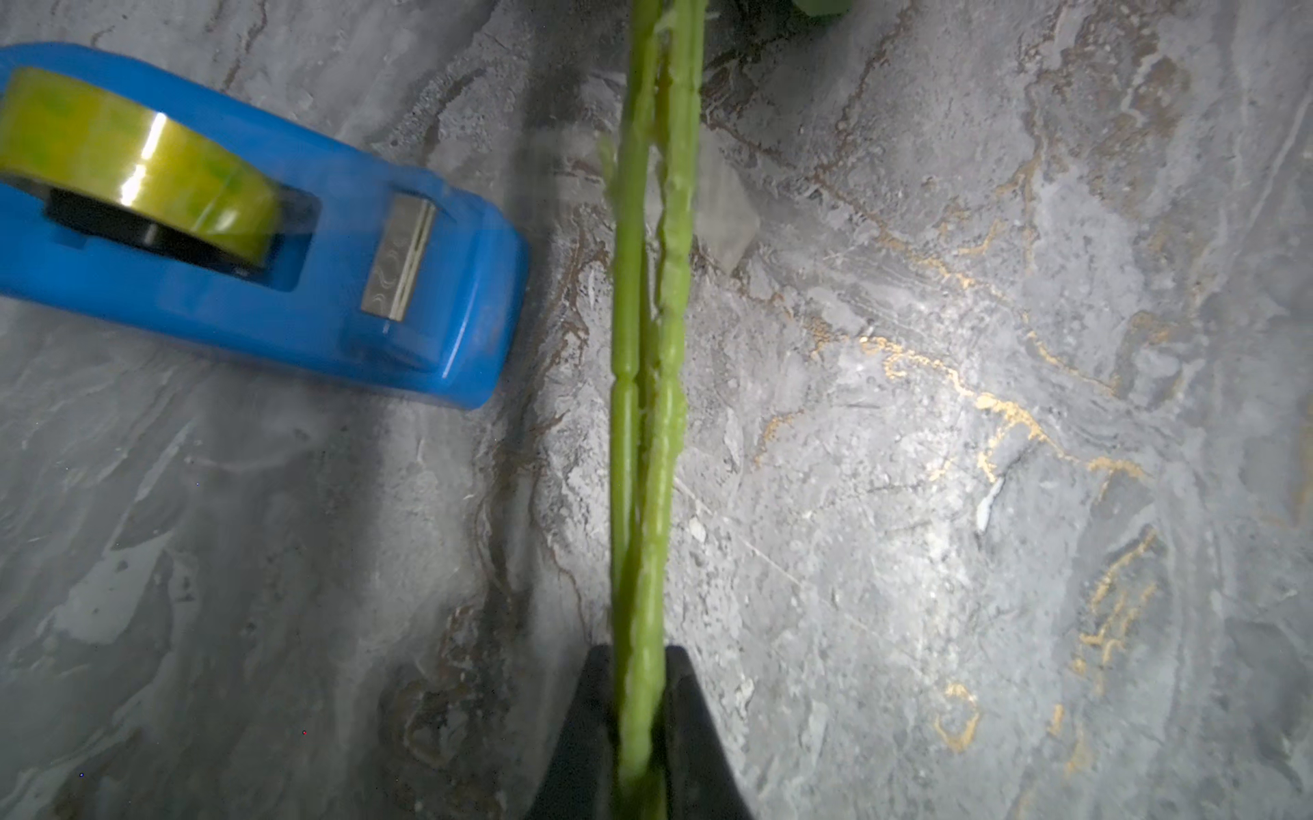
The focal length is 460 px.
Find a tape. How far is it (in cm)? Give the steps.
Pixel: (184, 197)
Endpoints: (123, 208), (157, 112)
Span in the image = √((157 − 123)² + (208 − 112)²) = 102 px
Physical span ≈ 1.8 cm
Distance from the camera = focal length × physical span / span in the image = 460 × 1.8 / 102 = 8.1 cm
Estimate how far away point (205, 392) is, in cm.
13.0
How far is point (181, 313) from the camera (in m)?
0.097
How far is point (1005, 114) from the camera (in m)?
0.129
